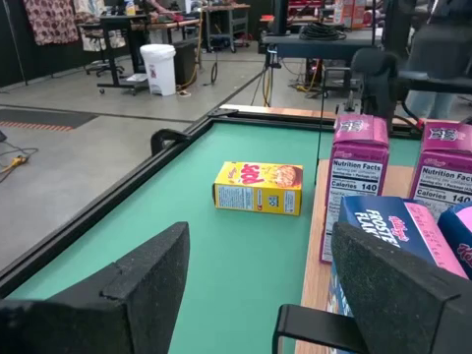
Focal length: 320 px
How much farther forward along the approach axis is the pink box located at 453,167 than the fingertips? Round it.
about 11 cm
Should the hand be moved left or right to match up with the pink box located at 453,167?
right
